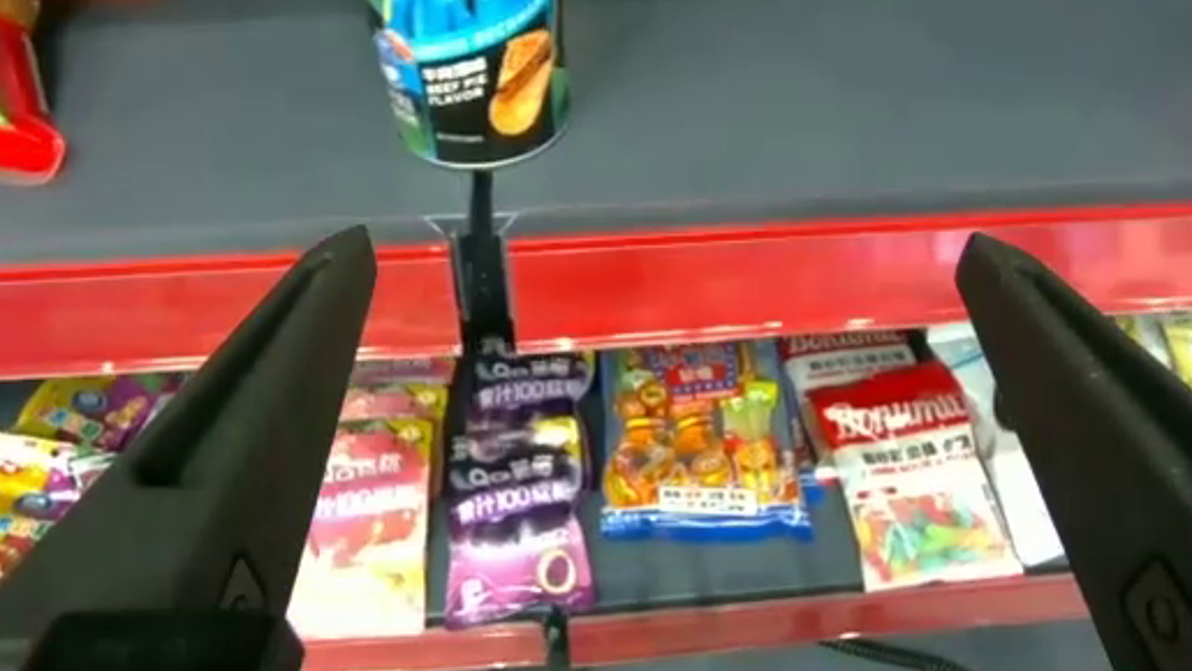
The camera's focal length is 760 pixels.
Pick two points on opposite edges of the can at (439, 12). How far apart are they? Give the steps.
Physical span ≈ 5.7 cm
Opposite edges: (372, 16), (557, 7)
Span in the image = √((557 − 372)² + (16 − 7)²) = 185 px
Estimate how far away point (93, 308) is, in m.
0.25
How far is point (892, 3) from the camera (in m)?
0.35
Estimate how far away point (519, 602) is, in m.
0.56
